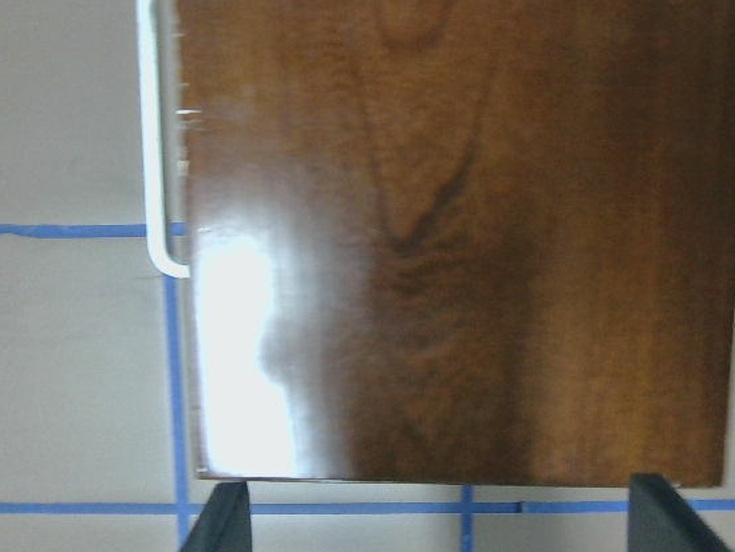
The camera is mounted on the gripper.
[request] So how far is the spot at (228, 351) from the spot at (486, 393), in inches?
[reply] 5 in
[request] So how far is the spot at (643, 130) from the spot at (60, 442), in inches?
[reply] 20 in
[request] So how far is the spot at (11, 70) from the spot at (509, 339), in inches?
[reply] 17 in
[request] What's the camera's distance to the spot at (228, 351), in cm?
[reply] 30 cm
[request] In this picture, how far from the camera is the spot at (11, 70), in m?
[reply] 0.49 m
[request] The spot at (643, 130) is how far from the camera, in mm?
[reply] 278 mm
